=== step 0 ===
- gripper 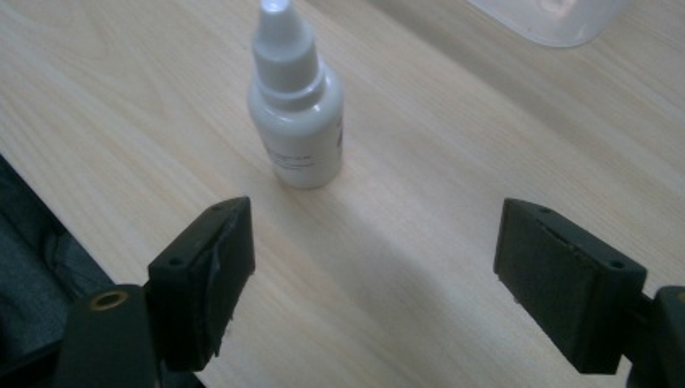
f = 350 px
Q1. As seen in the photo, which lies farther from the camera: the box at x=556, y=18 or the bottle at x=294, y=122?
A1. box

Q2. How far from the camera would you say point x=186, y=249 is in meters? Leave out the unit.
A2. 0.069

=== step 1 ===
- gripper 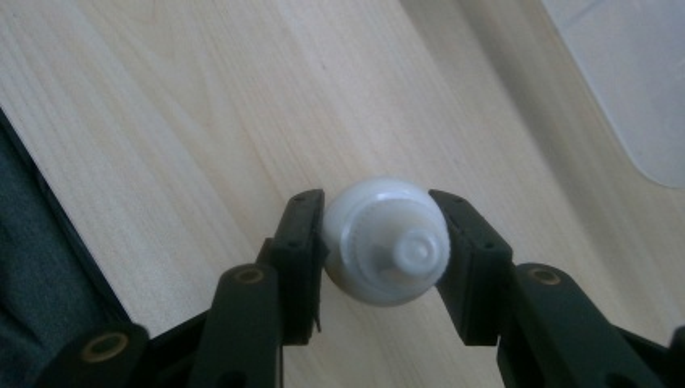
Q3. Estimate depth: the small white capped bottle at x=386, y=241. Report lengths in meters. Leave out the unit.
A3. 0.073

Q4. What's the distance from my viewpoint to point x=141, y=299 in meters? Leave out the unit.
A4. 0.132

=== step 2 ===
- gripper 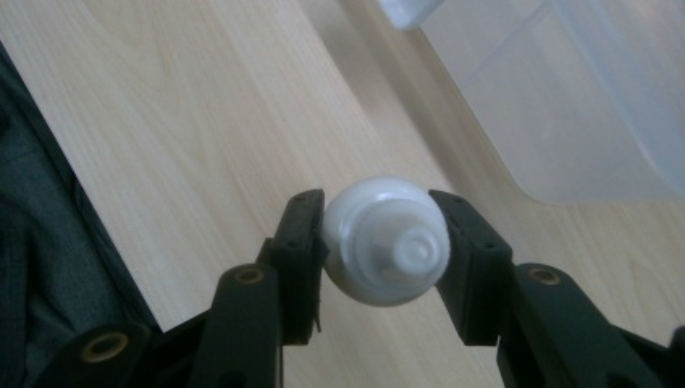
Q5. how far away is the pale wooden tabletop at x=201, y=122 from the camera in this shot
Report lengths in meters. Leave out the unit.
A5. 0.196

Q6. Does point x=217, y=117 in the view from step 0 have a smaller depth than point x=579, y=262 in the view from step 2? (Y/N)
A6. Y.

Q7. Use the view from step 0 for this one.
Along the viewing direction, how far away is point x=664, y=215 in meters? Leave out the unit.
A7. 0.149

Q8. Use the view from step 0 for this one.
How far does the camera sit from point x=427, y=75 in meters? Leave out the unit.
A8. 0.169

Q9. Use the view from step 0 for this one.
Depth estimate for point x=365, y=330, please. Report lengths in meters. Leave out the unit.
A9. 0.135

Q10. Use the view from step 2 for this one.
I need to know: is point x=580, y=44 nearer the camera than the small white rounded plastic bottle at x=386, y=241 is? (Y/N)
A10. N.

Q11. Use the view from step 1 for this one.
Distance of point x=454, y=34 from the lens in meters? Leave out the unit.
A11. 0.149

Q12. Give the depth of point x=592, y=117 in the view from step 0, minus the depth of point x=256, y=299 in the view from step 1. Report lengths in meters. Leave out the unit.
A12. 0.100

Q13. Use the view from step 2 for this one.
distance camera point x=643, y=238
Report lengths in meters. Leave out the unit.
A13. 0.212

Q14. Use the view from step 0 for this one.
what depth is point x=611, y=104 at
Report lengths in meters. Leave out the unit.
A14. 0.165

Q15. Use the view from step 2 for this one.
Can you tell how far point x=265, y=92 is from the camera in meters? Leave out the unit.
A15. 0.200

